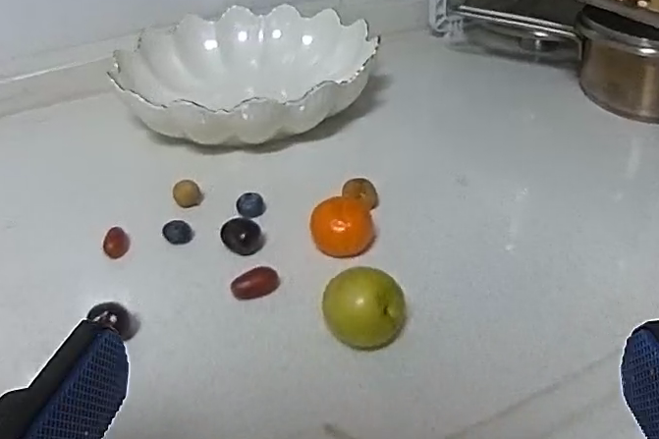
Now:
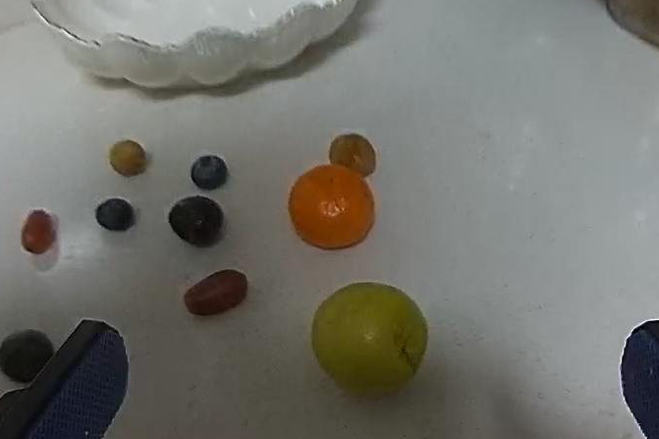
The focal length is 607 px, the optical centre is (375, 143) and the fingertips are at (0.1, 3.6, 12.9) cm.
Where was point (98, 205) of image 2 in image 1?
[164, 225]
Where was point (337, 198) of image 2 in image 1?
[344, 218]
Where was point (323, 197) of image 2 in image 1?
[333, 217]
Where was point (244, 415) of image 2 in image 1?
[270, 362]
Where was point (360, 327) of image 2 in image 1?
[353, 294]
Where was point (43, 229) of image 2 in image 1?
[120, 240]
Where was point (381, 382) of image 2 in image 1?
[369, 335]
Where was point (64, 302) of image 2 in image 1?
[136, 292]
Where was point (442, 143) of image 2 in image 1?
[431, 188]
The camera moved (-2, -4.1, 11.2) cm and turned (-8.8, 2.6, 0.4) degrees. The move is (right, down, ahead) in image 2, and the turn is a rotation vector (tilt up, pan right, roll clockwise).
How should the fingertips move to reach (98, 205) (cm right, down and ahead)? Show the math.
Match in image 1: (164, 225)
Lens distortion: large, but it has little effect on this depth
Corrected for the turn = (164, 225) rotated by (8.8, -2.6, -0.4) degrees = (135, 133)
Disparity in y = 133 − 205 = -72 px
Pixels from centre = 133 − 143 = -10 px
Depth = (focal length × move down − pixels from centre × move ahead) ÷ disparity = (607 × (-4.1) − (-10) × 11.2) ÷ (-72) = (-2488.7 − (-112)) ÷ (-72) = -2376.7 ÷ (-72) = 33.0 cm
Right of the camera ≈ -16.3 cm
Down from the camera ≈ 3.7 cm
Offset = (right, down, depth) − fingertips = (-16.3, 3.7, 33.0) − (0.1, 3.6, 12.9) = (-16.4, 0.1, 20.1) cm
Between the fingers? no
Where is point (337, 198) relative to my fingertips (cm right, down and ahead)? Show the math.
Match in image 1: (344, 218)
Lens distortion: small
Corrected for the turn = (344, 218) rotated by (8.8, -2.6, -0.4) degrees = (317, 125)
Disparity in y = 125 − 198 = -73 px
Pixels from centre = 125 − 143 = -18 px
Depth = (focal length × move down − pixels from centre × move ahead) ÷ disparity = (607 × (-4.1) − (-18) × 11.2) ÷ (-73) = (-2488.7 − (-201.6)) ÷ (-73) = -2287.1 ÷ (-73) = 31.3 cm
Right of the camera = (x − centre x) × depth ÷ focal length = (337 − 375) × 31.3 ÷ 607 = -2.0 cm
Down from the camera = (y − centre y) × depth ÷ focal length = (198 − 143) × 31.3 ÷ 607 = 2.8 cm
Offset = (right, down, depth) − fingertips = (-2.0, 2.8, 31.3) − (0.1, 3.6, 12.9) = (-2.1, -0.8, 18.4) cm
Between the fingers? no
